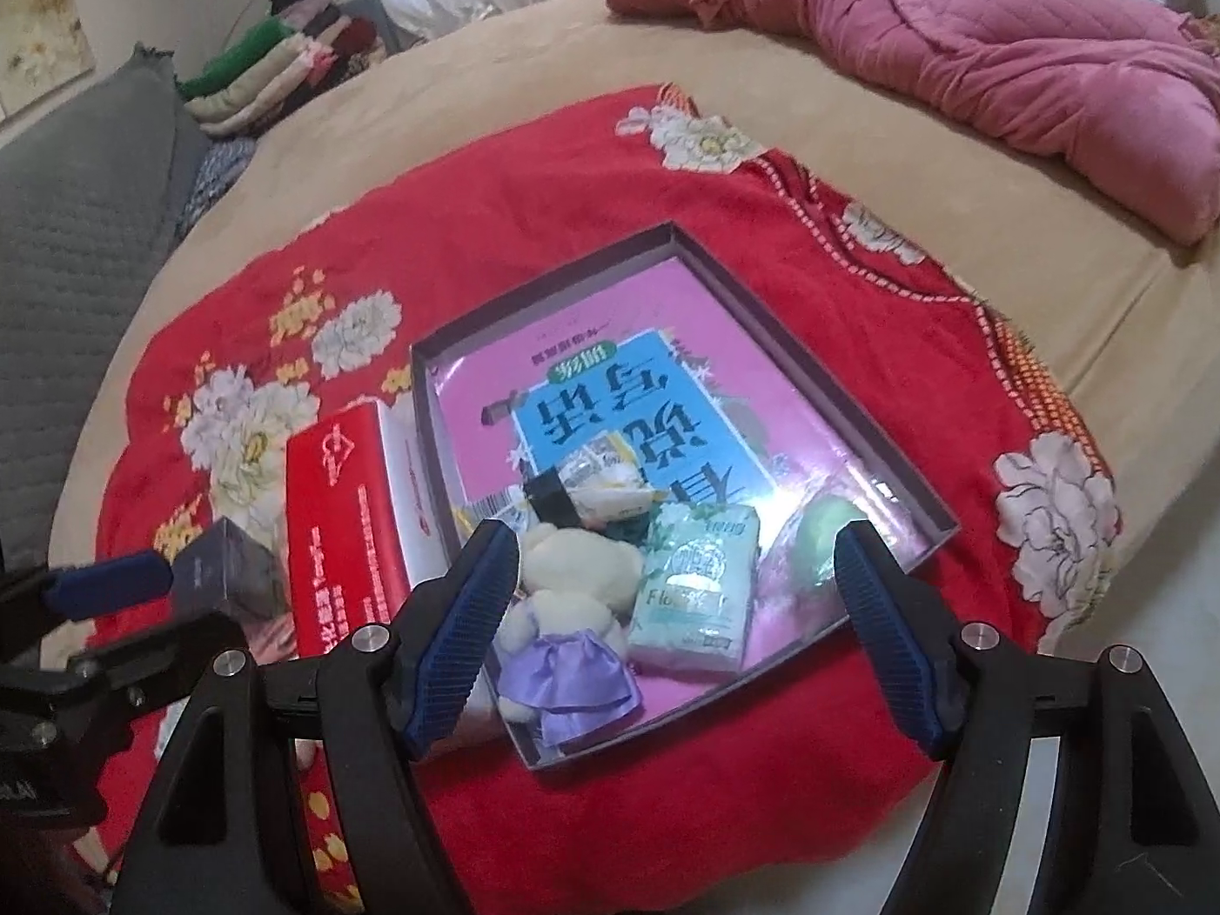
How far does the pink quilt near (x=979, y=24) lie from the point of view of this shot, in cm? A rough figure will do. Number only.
47
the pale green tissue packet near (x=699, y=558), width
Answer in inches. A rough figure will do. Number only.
2
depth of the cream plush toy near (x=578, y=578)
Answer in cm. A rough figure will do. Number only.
24
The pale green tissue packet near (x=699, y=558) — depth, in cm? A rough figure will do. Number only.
24
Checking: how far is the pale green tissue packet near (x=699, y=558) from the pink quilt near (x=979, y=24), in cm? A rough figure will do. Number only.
67
